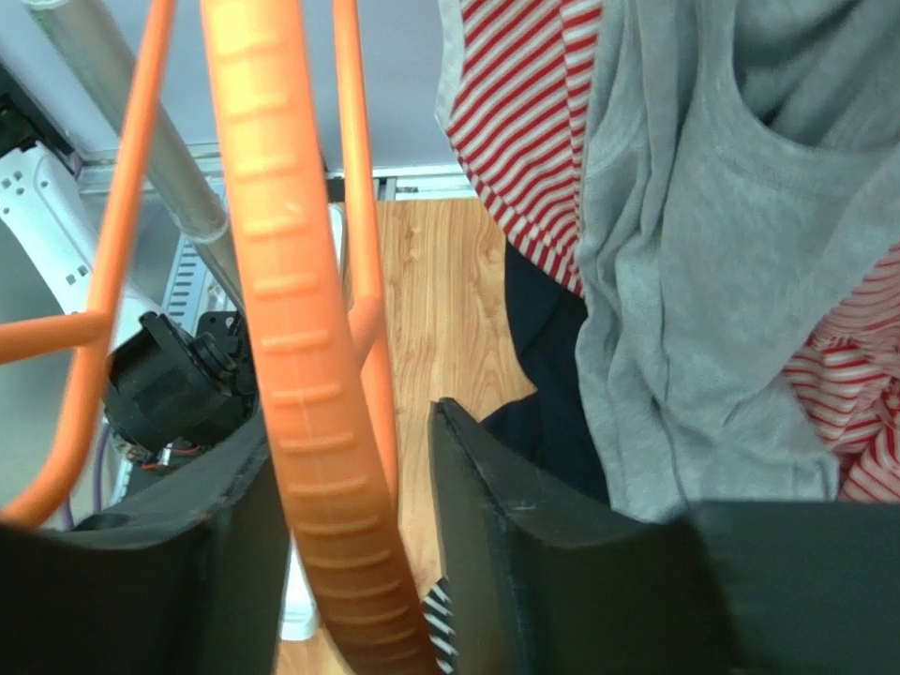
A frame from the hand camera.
Which vertical edge of the frame is not the closest one to the grey garment at (783, 109), right or left? -> Left.
Where should a robot be, left or right of the red-and-white striped garment at (879, 371), to pull it away from the side edge of the picture it's nearest? -> Left.
If this photo were cut into a left photo and a right photo, which one, right or left, would the grey garment at (783, 109) mostly be missing from? -> Left.
